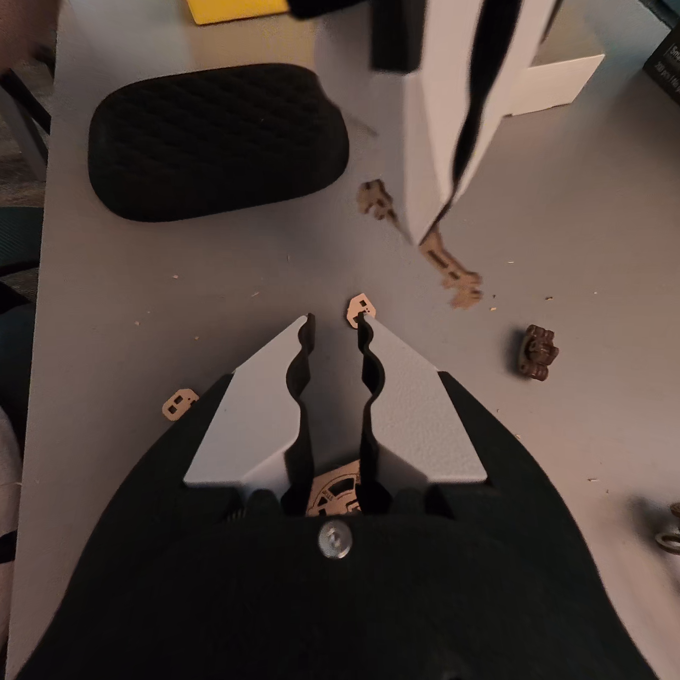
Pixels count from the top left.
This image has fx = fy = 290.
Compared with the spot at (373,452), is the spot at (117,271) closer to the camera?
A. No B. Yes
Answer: A. No
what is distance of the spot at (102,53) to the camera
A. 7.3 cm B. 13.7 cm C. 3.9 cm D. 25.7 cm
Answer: D. 25.7 cm
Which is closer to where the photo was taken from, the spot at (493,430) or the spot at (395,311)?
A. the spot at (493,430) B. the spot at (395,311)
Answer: A. the spot at (493,430)
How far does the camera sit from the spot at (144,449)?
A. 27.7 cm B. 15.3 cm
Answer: B. 15.3 cm
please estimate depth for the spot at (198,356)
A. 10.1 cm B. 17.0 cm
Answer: B. 17.0 cm
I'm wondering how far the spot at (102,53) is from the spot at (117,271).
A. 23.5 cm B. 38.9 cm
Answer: A. 23.5 cm
